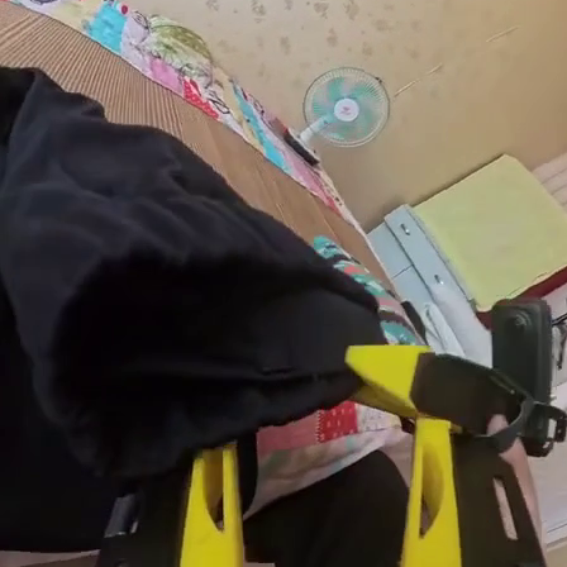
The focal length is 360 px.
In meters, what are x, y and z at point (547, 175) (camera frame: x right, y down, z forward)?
(2.103, -1.107, 2.539)

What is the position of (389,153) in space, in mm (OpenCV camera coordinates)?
(648, -884, 2298)

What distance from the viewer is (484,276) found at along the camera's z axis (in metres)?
2.173

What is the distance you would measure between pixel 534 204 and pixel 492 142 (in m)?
0.565

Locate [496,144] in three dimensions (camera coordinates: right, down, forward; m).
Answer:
(1.508, -1.171, 2.406)

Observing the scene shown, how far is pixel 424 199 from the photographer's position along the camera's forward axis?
8.763 ft

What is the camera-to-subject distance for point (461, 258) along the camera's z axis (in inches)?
90.72

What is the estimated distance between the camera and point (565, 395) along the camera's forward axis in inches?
71.76

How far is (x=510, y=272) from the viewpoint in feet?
6.864

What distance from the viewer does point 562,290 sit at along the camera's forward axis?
81.58 inches

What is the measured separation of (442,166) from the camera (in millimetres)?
2473

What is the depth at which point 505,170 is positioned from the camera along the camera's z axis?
7.884 feet

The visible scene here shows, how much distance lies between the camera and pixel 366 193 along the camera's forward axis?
2.479m
